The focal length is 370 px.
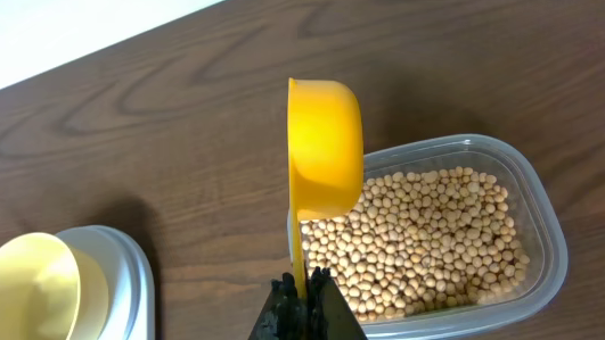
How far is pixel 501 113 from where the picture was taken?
320mm

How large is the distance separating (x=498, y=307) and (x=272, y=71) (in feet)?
0.998

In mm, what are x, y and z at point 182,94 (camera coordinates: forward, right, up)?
(424, -138, 87)

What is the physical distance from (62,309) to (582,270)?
0.416 metres

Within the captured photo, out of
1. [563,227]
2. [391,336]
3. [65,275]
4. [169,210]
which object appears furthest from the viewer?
[169,210]

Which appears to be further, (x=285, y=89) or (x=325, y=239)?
(x=285, y=89)

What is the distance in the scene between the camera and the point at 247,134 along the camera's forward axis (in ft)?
1.248

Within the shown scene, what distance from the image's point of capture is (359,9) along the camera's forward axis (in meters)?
0.403

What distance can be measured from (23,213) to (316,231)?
38.2 cm

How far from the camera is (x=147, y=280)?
32.9 cm

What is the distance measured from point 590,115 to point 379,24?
20.5 centimetres

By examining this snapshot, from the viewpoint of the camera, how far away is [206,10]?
1.526 ft

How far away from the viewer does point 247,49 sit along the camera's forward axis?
0.423 m

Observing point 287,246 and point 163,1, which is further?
point 163,1

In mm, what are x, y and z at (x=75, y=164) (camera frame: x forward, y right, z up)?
(430, -269, 7)

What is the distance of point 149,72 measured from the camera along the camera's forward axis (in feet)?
1.484

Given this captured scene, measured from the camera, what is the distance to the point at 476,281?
241mm

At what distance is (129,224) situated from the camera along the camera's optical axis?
0.378 m

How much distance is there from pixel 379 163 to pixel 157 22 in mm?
373

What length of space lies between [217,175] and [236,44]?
0.534 ft

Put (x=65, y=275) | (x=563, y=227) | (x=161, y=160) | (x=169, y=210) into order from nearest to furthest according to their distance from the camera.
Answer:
(x=563, y=227), (x=65, y=275), (x=169, y=210), (x=161, y=160)

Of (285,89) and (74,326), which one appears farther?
(285,89)

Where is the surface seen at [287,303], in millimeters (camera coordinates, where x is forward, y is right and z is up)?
(84, -3, -31)
